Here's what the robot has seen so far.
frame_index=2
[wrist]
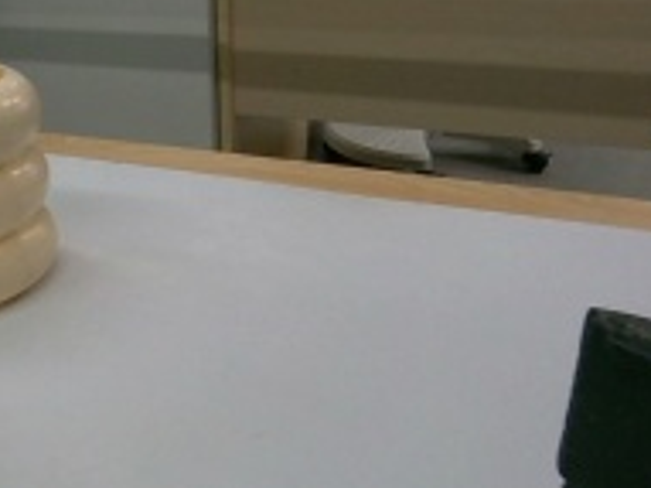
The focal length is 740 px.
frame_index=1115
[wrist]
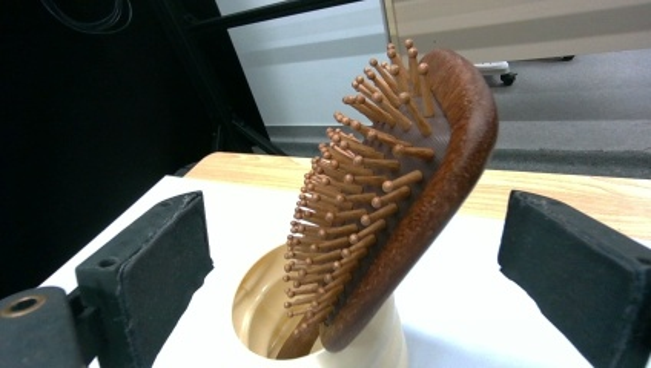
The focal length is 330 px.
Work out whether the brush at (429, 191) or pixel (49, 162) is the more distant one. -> pixel (49, 162)
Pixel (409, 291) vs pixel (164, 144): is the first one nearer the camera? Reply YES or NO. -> YES
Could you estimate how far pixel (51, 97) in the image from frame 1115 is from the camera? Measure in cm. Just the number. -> 107
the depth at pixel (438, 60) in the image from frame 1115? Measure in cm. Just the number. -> 9
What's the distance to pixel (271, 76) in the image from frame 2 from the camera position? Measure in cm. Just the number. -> 155
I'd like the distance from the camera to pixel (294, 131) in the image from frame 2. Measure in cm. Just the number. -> 196
